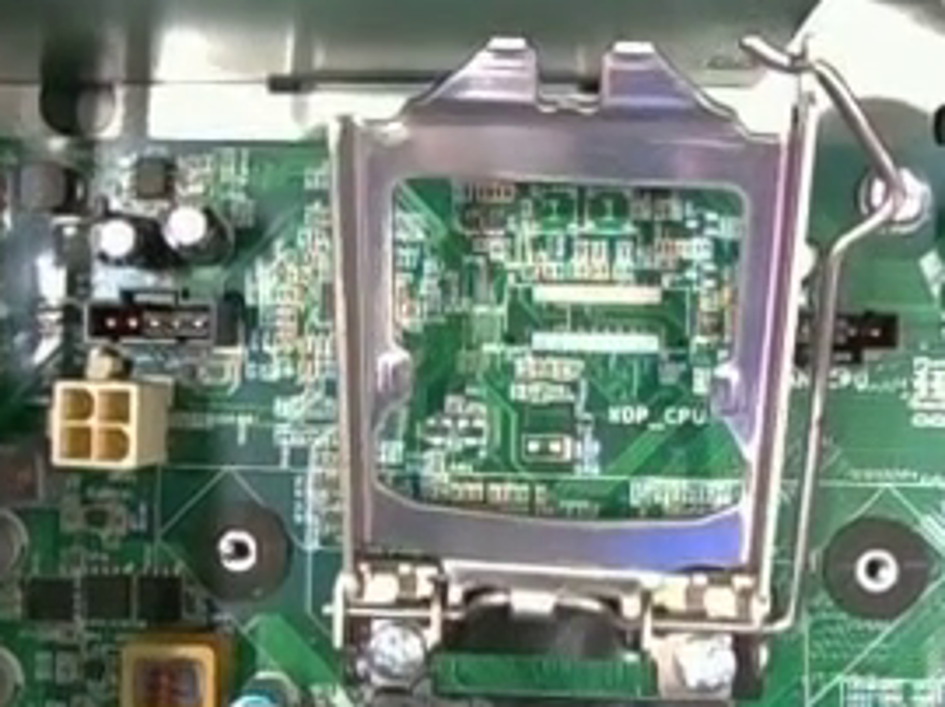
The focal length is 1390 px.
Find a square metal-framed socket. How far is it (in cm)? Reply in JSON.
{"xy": [425, 561], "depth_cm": 16.2}
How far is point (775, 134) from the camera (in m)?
0.137
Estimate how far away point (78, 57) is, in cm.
16.6
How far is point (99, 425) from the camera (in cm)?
15.9
